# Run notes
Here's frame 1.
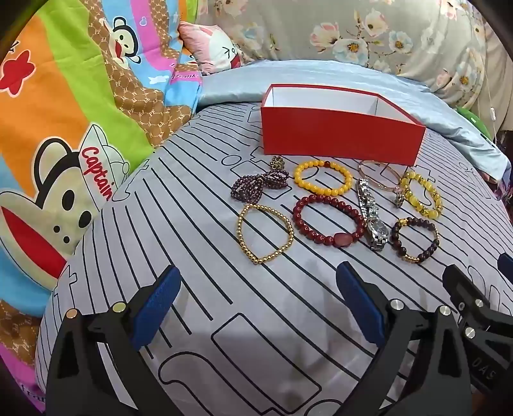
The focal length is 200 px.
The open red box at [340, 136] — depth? 8.5 inches
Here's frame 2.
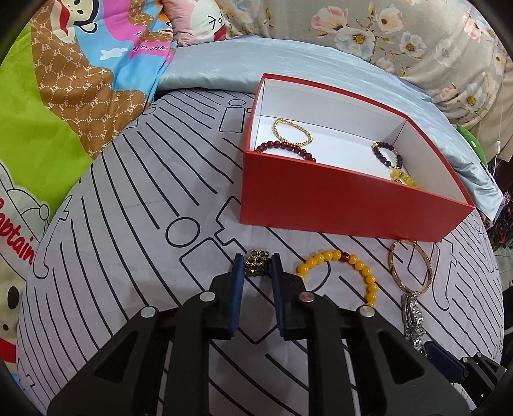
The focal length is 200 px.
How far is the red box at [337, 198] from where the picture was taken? 4.5 inches
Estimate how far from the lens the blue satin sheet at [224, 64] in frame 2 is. 12.7 inches
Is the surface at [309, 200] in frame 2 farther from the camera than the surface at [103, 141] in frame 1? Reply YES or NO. NO
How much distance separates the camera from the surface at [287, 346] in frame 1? 4.0 inches
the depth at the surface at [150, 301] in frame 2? 4.1 inches
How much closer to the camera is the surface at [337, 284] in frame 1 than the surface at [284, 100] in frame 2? 4.7 inches
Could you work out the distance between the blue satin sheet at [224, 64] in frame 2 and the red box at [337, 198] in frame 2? 14.7 inches
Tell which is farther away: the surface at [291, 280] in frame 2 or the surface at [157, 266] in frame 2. The surface at [157, 266] in frame 2
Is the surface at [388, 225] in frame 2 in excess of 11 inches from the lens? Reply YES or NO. NO
